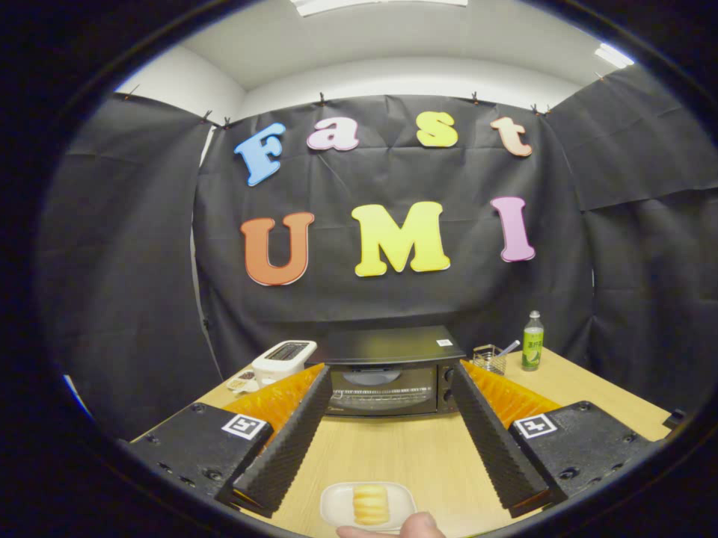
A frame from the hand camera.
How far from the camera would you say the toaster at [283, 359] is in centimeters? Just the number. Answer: 52.0
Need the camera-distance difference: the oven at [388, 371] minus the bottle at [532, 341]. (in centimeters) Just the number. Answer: -10.2
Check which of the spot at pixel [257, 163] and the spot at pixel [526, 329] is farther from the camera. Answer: spot at pixel [257, 163]
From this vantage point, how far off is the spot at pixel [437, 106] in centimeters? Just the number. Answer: 91.0
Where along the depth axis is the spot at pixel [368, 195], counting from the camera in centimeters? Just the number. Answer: 91.1
